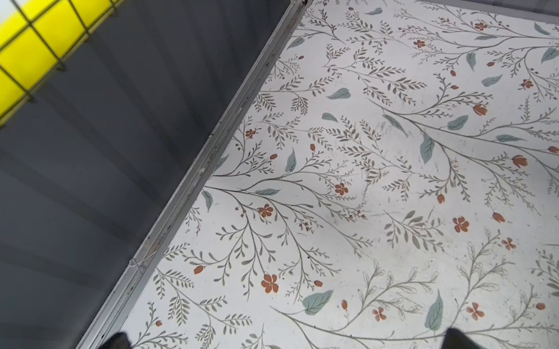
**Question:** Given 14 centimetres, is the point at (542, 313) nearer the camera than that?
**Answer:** no

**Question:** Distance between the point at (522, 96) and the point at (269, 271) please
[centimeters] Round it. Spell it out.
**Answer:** thirty-eight centimetres

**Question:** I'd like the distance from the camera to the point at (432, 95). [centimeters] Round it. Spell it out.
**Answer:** forty-one centimetres

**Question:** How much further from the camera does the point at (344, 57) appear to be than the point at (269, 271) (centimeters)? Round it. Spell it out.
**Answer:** thirteen centimetres

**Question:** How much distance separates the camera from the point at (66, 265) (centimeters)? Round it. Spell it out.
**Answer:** thirty centimetres

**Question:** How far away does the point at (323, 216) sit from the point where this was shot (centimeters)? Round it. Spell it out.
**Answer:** thirty-five centimetres

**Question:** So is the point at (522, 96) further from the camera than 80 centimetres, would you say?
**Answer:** no

